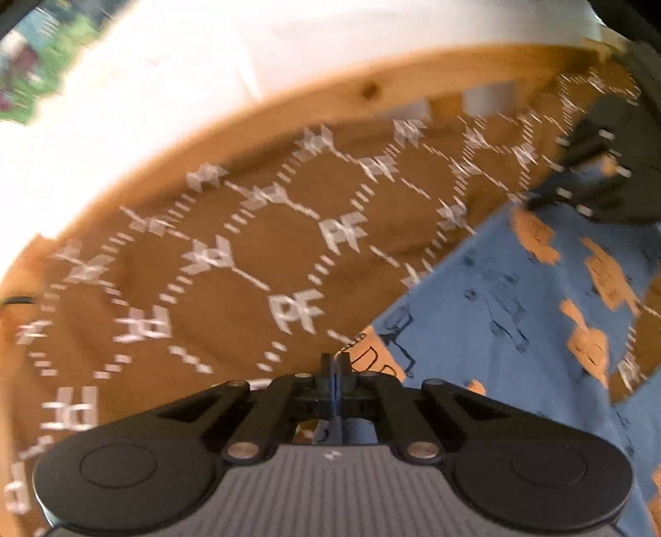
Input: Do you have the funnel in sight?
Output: no
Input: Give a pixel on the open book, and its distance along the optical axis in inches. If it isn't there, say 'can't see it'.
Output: can't see it
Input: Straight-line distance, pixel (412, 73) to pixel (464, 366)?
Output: Somewhere around 12.5 inches.
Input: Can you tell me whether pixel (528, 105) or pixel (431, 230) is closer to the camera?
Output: That would be pixel (431, 230).
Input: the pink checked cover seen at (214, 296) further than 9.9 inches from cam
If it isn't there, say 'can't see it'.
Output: can't see it
